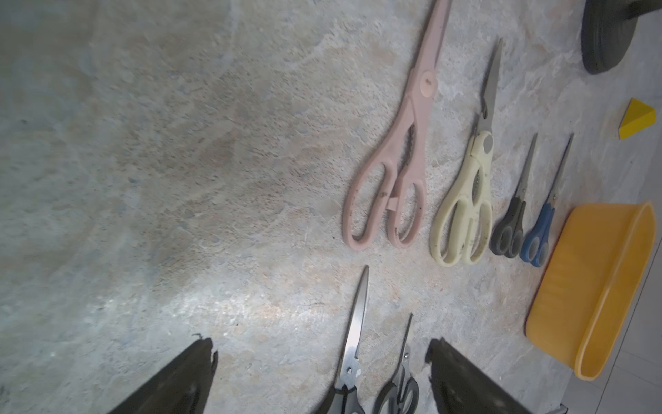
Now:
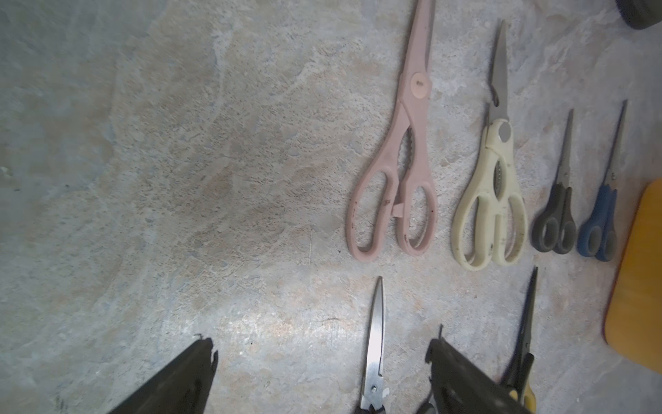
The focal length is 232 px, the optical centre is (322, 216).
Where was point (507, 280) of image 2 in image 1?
[467, 277]
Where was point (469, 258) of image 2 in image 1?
[442, 254]
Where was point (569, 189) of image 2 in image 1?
[524, 203]
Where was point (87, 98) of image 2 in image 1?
[59, 12]
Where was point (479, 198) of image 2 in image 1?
[459, 201]
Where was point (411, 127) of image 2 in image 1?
[414, 124]
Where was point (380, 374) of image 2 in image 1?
[356, 356]
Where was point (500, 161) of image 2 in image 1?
[479, 170]
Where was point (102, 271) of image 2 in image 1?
[66, 234]
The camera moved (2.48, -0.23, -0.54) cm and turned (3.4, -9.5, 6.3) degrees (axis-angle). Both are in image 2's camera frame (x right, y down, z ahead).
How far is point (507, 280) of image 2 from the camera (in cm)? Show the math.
In image 1: (467, 277)
Lens distortion: small
Without the rotation = (467, 277) rotated by (-3.4, 9.5, -6.3) degrees = (538, 280)
Disparity in x = 538 - 507 = 31 px
Pixels from centre = 538 - 322 = 216 px
Depth = (focal length · move right - pixels from centre · move ahead) / disparity = (232 · 2.48 - 216 · (-0.54)) / 31 = (575.36 - (-116.64)) / 31 = 692 / 31 = 22.3 cm
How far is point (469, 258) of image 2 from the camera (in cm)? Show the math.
In image 1: (442, 254)
Lens distortion: small
Without the rotation = (442, 254) rotated by (-3.4, 9.5, -6.3) degrees = (502, 256)
Disparity in x = 502 - 469 = 33 px
Pixels from centre = 502 - 322 = 180 px
Depth = (focal length · move right - pixels from centre · move ahead) / disparity = (232 · 2.48 - 180 · (-0.54)) / 33 = (575.36 - (-97.2)) / 33 = 672.56 / 33 = 20.4 cm
